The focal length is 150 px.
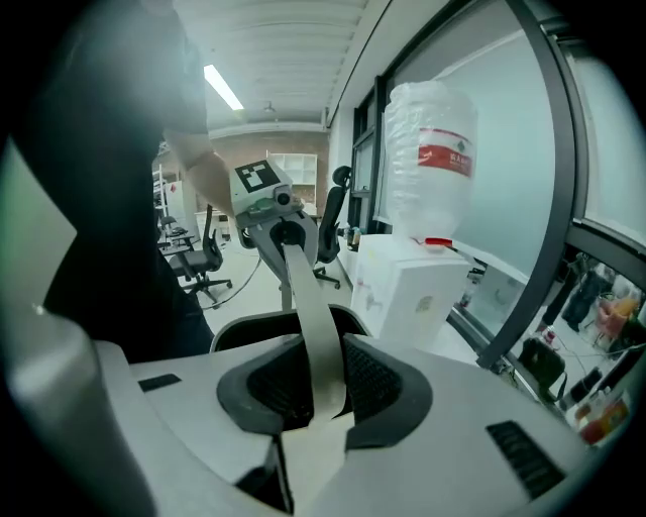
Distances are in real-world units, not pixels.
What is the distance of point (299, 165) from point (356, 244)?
2.379m

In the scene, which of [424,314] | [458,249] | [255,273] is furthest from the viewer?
[255,273]

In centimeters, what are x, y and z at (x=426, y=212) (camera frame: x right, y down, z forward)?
(26.6, -12.1, 35.3)

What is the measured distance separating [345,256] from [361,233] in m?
0.412

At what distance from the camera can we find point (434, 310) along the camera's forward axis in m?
0.417

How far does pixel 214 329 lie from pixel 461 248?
71.69 inches

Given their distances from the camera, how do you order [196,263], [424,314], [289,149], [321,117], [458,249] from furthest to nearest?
1. [289,149]
2. [321,117]
3. [196,263]
4. [458,249]
5. [424,314]

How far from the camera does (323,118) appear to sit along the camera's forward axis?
2.534 metres

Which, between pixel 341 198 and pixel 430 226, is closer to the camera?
pixel 430 226

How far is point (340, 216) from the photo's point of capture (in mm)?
2702

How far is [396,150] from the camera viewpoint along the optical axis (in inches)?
14.27

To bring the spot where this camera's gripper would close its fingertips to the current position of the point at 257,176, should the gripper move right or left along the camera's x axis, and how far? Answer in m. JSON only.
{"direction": "left", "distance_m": 0.093}

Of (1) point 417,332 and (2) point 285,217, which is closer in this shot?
(2) point 285,217

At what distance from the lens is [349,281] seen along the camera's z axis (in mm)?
1859

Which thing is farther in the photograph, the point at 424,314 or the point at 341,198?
the point at 341,198

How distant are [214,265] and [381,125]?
7.493 ft

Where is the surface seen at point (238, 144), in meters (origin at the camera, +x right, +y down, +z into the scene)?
(-2.039, -2.657, 2.800)

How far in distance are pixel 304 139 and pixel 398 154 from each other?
3.608m

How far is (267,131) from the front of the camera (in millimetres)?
2758

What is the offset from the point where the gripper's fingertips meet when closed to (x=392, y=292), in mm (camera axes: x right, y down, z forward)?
(176, 34, 260)

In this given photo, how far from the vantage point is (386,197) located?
1568mm

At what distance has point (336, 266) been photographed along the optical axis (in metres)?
2.163

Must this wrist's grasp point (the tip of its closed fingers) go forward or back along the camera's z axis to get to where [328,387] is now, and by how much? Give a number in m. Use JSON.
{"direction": "back", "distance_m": 0.023}

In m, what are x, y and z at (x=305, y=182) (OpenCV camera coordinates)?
(-0.458, -1.696, 3.177)

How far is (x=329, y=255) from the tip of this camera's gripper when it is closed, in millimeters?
1319

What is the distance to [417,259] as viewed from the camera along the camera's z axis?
0.358 meters

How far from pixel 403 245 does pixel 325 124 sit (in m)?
3.576
